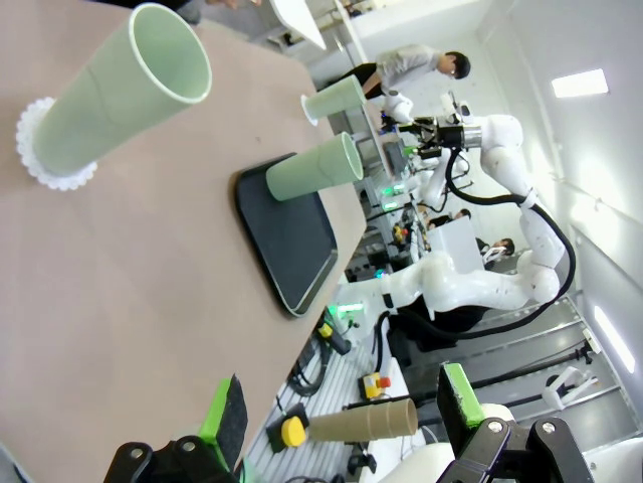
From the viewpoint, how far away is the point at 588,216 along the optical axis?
314.0 cm

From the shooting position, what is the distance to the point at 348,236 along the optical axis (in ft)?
3.318

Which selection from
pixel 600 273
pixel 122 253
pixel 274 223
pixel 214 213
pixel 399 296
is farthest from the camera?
pixel 600 273

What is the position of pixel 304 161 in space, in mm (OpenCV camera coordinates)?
(-27, -147, 615)

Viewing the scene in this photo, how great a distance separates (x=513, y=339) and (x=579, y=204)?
1743 mm

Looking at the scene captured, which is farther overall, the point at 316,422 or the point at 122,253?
the point at 316,422

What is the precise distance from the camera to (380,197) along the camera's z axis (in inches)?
102.25

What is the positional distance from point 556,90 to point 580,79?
1.694 ft

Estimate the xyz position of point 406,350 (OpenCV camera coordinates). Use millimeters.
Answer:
(667, 802, 2730)

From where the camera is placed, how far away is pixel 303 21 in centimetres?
139.1

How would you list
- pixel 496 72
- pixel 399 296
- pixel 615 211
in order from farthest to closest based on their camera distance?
pixel 496 72 → pixel 615 211 → pixel 399 296

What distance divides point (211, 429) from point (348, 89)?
96.1 cm

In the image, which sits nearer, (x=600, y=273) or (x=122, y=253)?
(x=122, y=253)

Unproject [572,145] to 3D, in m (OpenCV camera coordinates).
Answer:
(2.573, -1.045, 3.026)

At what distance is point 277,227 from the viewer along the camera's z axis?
2.111 ft

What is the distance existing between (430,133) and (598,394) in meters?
3.233

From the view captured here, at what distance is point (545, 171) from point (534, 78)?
1201 millimetres

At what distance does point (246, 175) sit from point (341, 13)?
11.760ft

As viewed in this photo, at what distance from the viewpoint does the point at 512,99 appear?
13.310 feet

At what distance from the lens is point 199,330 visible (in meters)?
0.399

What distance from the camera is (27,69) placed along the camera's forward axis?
0.787 ft

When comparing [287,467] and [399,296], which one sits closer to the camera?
[287,467]

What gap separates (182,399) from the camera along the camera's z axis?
341mm
